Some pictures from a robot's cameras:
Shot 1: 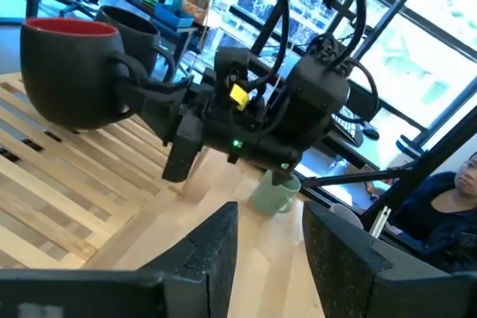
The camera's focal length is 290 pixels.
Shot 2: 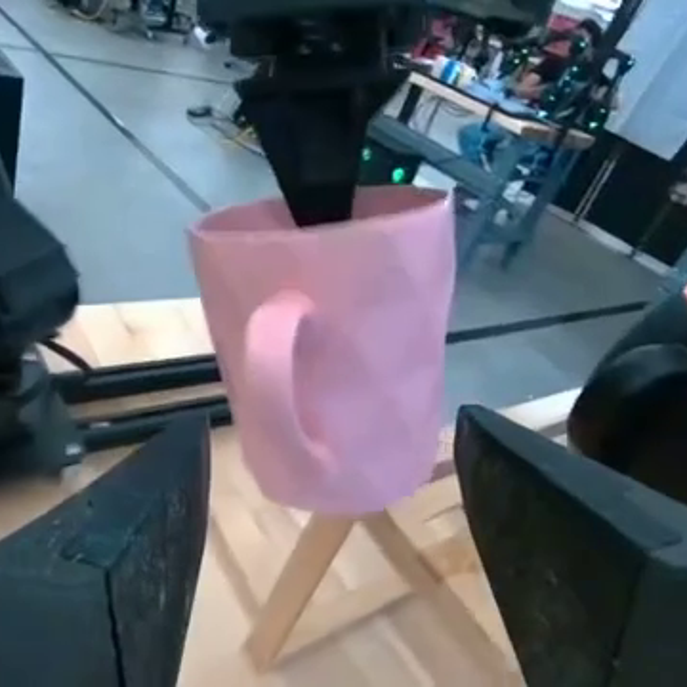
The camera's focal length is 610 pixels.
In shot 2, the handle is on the right.
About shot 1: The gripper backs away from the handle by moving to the right.
